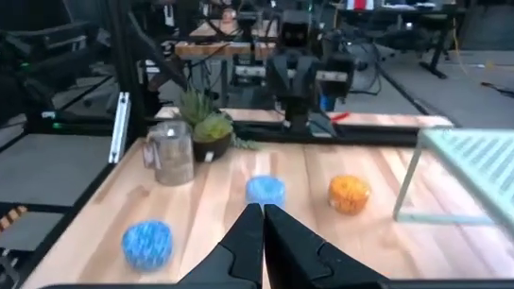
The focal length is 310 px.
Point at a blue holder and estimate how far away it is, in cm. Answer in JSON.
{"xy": [265, 188], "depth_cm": 47.4}
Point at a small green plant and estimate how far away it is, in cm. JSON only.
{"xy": [214, 127], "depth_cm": 59.0}
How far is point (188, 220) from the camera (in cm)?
47.1
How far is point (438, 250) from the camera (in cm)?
42.0
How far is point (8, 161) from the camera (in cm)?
226.3
